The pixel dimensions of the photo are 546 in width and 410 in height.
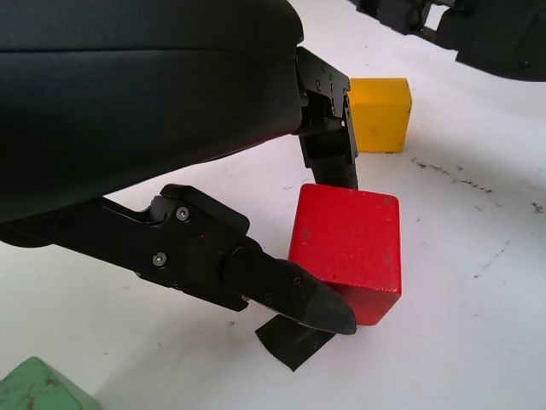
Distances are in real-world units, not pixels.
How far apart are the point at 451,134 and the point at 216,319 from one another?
0.265 meters

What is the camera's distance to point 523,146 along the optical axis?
0.953 feet

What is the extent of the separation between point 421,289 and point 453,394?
55 mm

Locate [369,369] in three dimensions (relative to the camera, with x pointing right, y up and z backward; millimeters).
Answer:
(48, -82, -163)

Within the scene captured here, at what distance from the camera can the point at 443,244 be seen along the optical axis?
8.57 inches

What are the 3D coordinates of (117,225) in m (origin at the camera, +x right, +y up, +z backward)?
(-0.036, -0.006, -0.077)

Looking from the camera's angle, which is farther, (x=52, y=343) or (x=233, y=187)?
(x=233, y=187)

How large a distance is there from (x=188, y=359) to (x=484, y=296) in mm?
167

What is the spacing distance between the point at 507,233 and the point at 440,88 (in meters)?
0.215

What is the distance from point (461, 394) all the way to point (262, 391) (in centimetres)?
9.3

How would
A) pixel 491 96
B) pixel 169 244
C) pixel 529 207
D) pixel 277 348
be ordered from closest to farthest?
pixel 169 244, pixel 277 348, pixel 529 207, pixel 491 96

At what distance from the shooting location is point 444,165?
276mm

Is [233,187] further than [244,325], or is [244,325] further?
[233,187]

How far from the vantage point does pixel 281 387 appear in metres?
0.159

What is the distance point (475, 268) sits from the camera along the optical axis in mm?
203

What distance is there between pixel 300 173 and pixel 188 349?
0.151 metres

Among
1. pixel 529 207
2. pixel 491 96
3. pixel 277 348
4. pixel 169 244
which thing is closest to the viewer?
pixel 169 244

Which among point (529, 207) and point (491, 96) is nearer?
point (529, 207)

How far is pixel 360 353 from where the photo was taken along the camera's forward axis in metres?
0.169

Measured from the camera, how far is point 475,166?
0.274 meters

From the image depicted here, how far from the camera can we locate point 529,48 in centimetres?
13.6

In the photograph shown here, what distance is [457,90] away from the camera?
1.206 feet

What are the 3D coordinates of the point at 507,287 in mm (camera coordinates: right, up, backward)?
(136, -50, -193)
